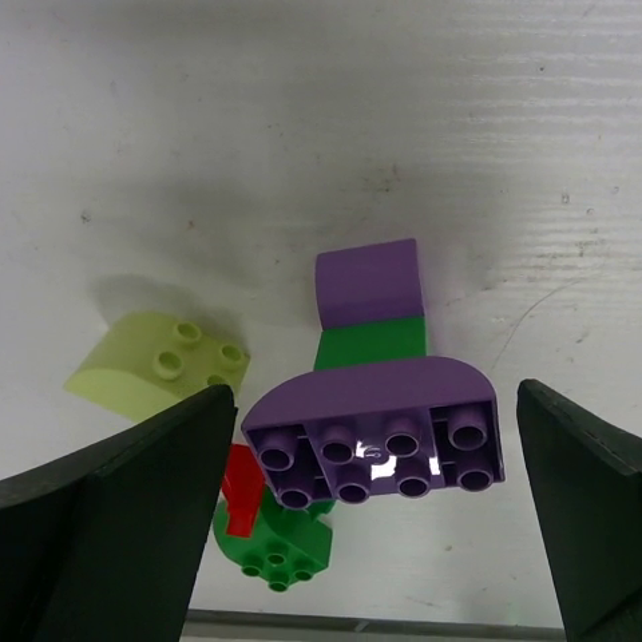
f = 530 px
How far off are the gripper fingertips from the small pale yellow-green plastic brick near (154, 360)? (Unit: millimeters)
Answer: About 71 mm straight-line.
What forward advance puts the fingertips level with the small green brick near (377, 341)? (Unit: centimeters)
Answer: Still 1.1 cm.
